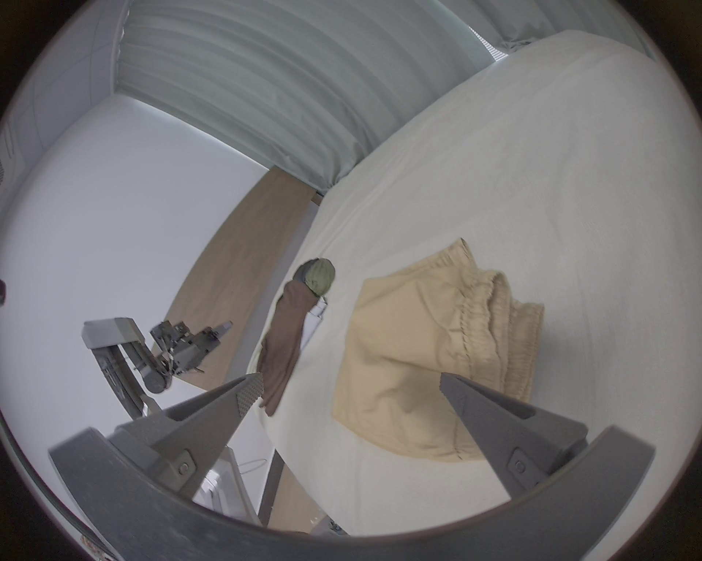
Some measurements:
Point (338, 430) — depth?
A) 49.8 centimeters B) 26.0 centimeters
B)
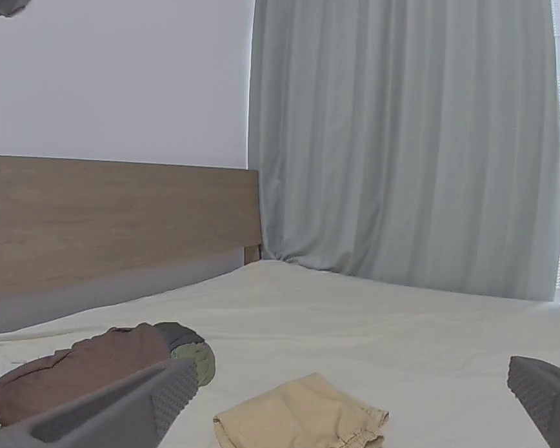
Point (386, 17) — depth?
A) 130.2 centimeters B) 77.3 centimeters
A)
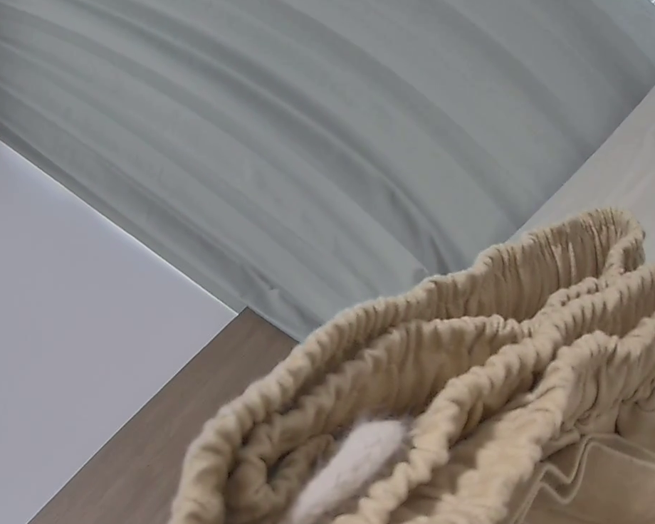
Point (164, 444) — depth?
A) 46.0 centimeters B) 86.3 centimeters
B)
